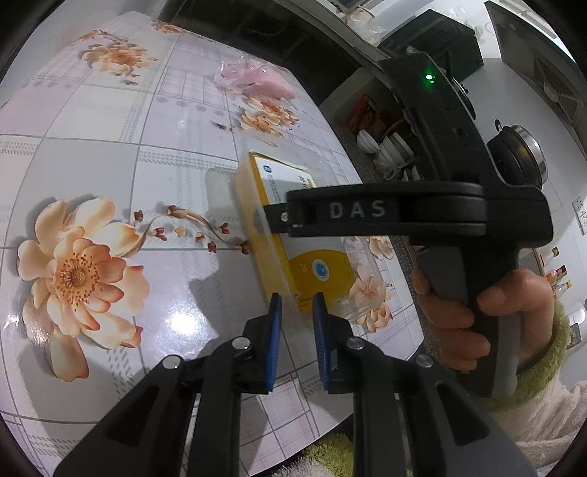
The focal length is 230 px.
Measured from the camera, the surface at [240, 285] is sixteen centimetres away.
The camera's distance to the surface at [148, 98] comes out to seventeen centimetres.
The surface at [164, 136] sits seventeen centimetres from the camera.
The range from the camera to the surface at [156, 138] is sixteen centimetres.
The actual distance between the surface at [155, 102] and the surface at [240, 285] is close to twenty-two centimetres.
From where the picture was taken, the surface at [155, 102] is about eighteen centimetres away.
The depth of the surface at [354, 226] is eight centimetres.
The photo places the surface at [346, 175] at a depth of thirty-seven centimetres.
